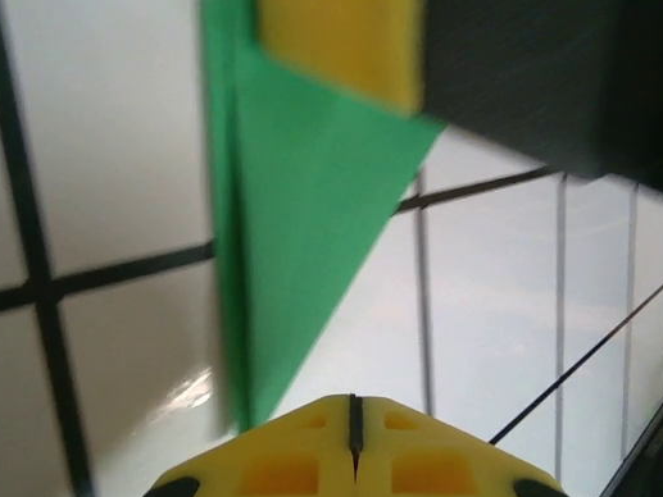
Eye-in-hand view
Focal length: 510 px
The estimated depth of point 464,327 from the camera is 6.8 inches.
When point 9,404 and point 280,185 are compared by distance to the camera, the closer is point 9,404.
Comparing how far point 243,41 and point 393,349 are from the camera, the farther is point 393,349.
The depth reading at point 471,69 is 3.2 inches.
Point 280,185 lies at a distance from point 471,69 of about 1.9 inches.
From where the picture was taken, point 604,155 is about 3.4 inches away.
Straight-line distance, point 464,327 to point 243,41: 4.6 inches.
